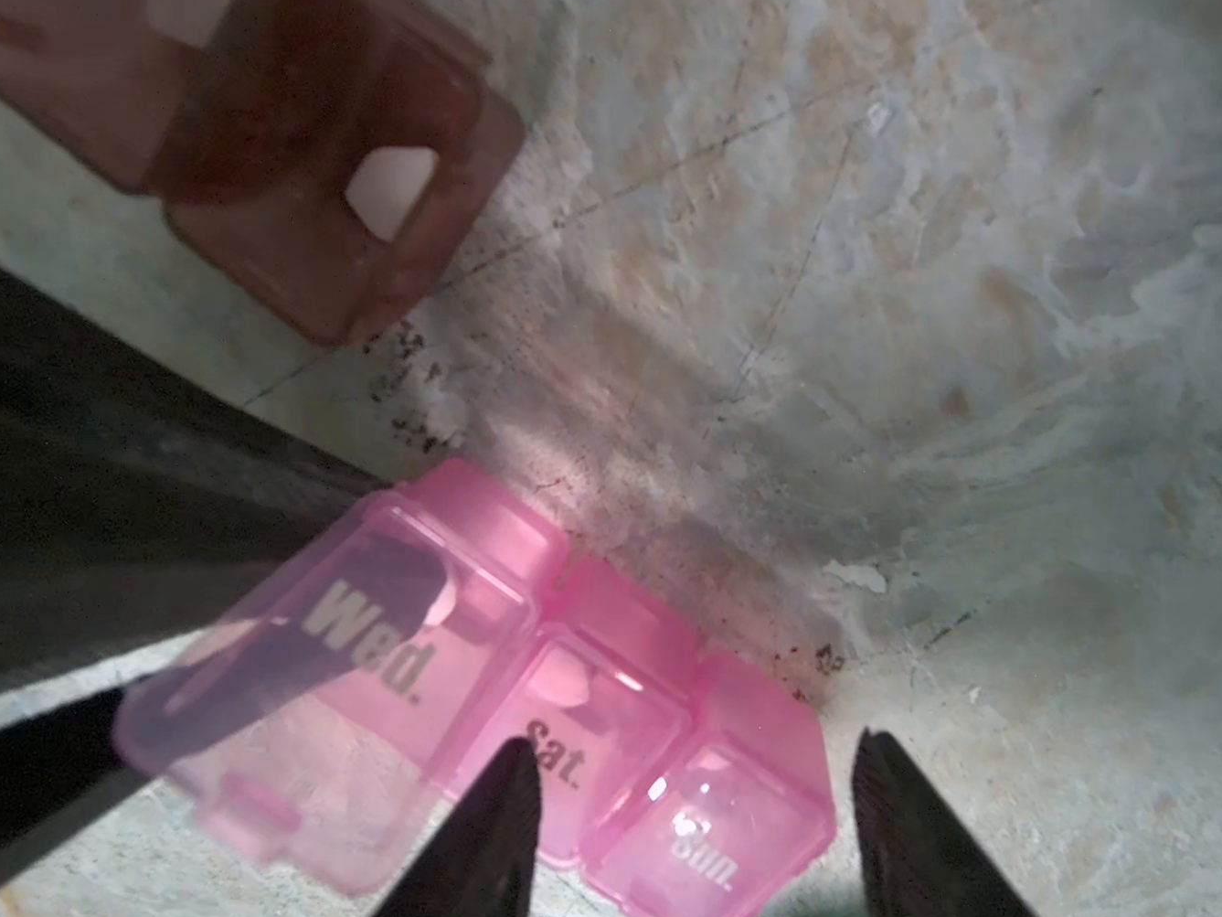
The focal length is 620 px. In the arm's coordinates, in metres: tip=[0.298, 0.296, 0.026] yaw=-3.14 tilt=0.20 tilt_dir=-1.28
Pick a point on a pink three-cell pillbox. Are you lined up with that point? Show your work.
Pink three-cell pillbox: pixel (421, 642)
Going straight down, the gripper lands at: (681, 768)
Error right in the image ~ -0.036 m
Error up in the image ~ 0.023 m
Image right, in the arm's axes = (cos(yaw), sin(yaw)) = (cos(-3.14), sin(-3.14)) = (-1.000, -0.002)
Image up, in the arm's axes = (-sin(yaw), cos(yaw)) = (0.002, -1.000)
Move = error right * image right + error up * image up = -0.036 * (-1.000, -0.002) + 0.023 * (0.002, -1.000) = (0.036, -0.023) m
Goal = tip + move = (0.298, 0.296) + (0.036, -0.023) = (0.334, 0.273) m
Length of the move = sqrt(0.036**2 + (-0.023)**2) = 0.043 m
Lined up (within 0.02 m)? 0.043 >= 0.02, so no
